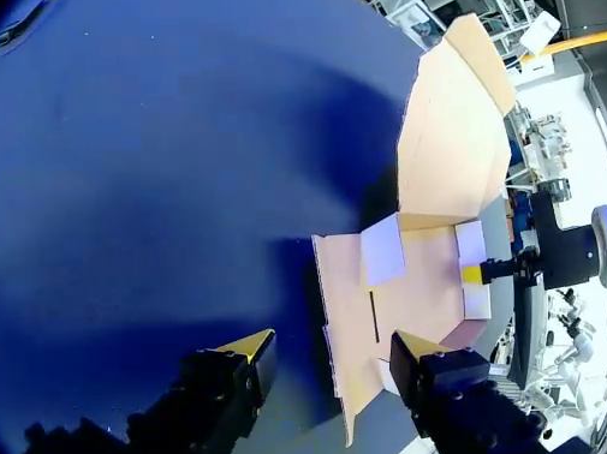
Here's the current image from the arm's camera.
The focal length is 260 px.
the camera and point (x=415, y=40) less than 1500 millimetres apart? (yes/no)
No.
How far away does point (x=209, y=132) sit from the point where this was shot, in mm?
~143 millimetres.
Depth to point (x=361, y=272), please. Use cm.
~18.6 centimetres.
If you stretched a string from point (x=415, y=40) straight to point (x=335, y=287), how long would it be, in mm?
~3137 millimetres.
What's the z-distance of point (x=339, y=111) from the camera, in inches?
~8.3 inches.
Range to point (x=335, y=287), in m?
~0.169 metres.
